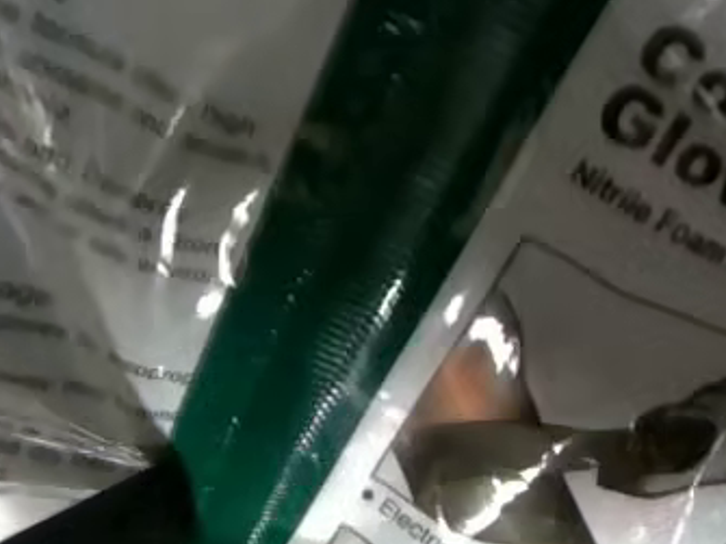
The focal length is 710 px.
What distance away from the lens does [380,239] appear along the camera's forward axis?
81mm

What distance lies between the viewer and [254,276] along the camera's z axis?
0.088m

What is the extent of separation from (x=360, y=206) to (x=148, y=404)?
1.60 inches

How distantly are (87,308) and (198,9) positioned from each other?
0.039m

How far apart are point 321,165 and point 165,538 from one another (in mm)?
54

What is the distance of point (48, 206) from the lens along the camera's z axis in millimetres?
87

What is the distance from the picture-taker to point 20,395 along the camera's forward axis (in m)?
0.099

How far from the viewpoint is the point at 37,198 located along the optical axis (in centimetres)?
8.7

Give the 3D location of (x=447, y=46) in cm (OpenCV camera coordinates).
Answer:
(0.9, -2.3, 7.0)

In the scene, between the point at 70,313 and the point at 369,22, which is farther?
the point at 70,313

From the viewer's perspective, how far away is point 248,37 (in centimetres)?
7.6

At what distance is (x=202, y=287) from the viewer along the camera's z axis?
0.089 m

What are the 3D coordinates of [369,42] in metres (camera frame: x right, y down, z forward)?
(0.001, -0.024, 0.073)

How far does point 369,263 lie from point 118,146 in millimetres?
30

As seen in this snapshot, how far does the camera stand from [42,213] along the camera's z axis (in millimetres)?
87

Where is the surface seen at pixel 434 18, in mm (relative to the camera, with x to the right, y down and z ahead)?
(7, -25, 70)

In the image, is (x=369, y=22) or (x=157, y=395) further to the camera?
(x=157, y=395)

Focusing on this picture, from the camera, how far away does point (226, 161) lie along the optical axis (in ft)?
0.268

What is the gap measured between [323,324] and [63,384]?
0.036 metres

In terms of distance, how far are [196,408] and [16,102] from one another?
0.042 metres

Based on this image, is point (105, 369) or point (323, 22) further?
point (105, 369)
